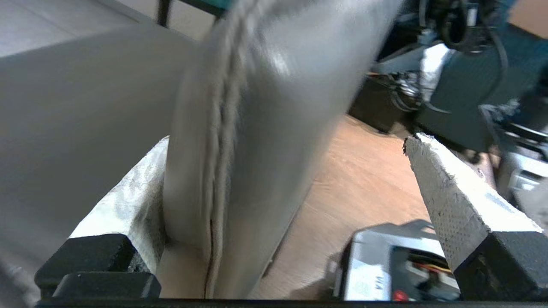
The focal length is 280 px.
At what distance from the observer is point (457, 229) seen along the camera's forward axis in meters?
0.089

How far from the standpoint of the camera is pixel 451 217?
92 mm
